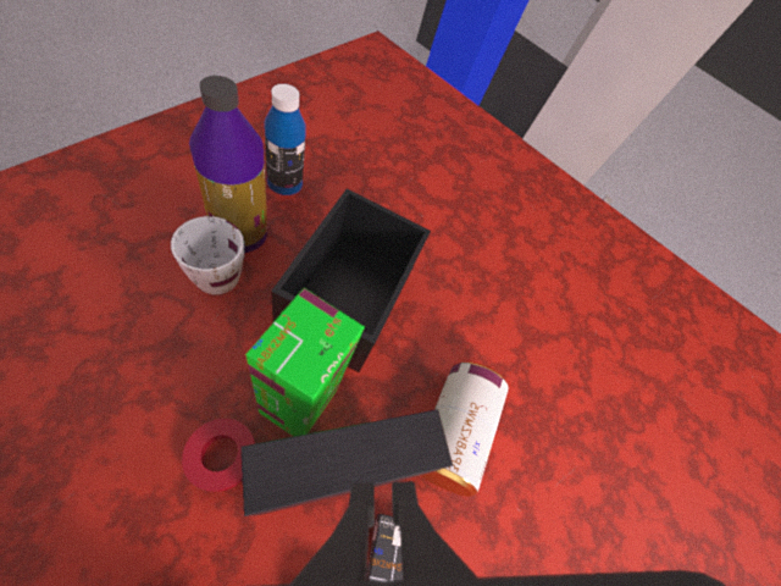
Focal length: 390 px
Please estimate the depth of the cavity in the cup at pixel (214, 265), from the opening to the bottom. 2.5 inches
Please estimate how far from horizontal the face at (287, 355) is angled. 0 deg
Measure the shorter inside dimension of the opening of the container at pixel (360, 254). 3.9 inches
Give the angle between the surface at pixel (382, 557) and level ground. 0 deg
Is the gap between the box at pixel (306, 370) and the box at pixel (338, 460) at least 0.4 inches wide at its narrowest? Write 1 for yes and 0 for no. 1
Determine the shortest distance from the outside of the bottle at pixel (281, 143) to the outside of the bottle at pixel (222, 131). 1.9 inches
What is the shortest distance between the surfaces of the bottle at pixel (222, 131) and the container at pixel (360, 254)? 2.9 inches
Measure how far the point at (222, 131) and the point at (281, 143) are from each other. 5.0 inches
